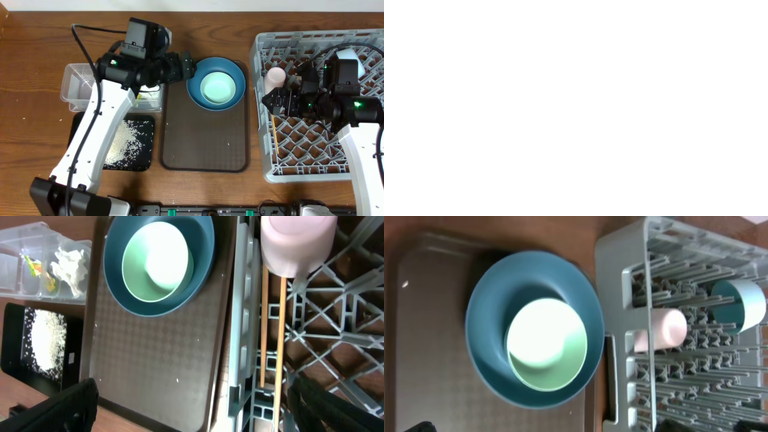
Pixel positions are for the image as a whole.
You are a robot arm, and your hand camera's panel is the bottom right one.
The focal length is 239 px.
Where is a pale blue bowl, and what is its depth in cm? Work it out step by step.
Position in the image: (741, 303)
Opposite edges: (726, 279), (750, 327)
Span in pixels = √((750 - 726)² + (327 - 279)²) = 54 px
Actual span ≈ 10.6 cm
Distance = focal length · actual span / span in pixels = 239 · 10.6 / 54 = 46.9 cm
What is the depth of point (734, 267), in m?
0.58
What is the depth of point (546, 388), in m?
0.31
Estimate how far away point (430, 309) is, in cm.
28.8
